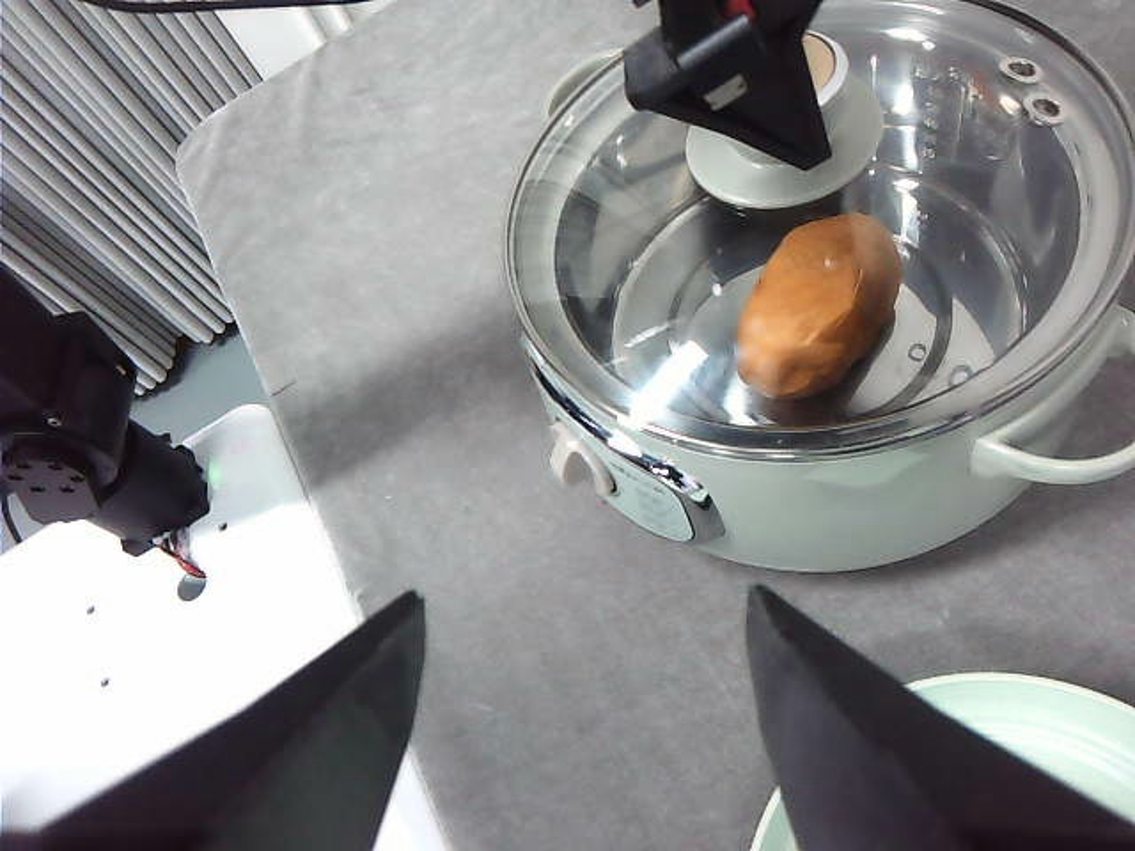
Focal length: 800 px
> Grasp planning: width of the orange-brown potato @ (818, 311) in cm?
5.8 centimetres
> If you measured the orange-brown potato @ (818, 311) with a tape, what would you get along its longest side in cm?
8.9 centimetres
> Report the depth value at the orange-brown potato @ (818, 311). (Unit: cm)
33.1 centimetres
